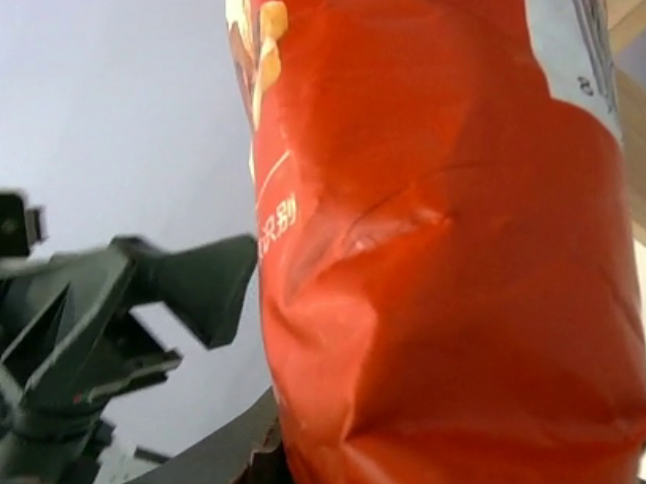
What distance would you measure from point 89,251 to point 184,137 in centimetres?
41.8

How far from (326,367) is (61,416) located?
1.066 ft

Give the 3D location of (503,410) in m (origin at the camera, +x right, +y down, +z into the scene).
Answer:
(0.018, 0.017, 0.061)

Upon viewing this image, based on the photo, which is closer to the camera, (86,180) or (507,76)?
(507,76)

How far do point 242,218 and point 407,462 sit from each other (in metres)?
0.658

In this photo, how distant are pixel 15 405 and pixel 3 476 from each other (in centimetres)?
10.6

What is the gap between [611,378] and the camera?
6.3cm

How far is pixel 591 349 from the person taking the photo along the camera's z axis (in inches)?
2.51

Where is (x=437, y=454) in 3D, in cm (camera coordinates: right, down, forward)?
(1.1, 2.1, 5.8)

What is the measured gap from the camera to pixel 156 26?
64.8 centimetres

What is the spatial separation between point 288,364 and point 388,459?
0.020m

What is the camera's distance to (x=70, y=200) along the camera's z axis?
690 millimetres

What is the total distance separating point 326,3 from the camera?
0.087 m

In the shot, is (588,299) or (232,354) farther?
(232,354)

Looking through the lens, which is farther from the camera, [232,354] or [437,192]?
[232,354]

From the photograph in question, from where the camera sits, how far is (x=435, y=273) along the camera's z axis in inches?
2.52

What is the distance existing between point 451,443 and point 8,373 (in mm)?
278

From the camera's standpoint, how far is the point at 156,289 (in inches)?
14.76

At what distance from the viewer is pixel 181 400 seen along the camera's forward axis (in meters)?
0.753

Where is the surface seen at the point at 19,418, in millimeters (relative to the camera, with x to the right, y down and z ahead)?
(-164, 97, 351)

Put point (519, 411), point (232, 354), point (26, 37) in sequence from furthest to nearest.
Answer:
point (232, 354) > point (26, 37) > point (519, 411)

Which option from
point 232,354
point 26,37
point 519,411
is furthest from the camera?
point 232,354

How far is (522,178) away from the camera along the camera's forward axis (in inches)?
2.76
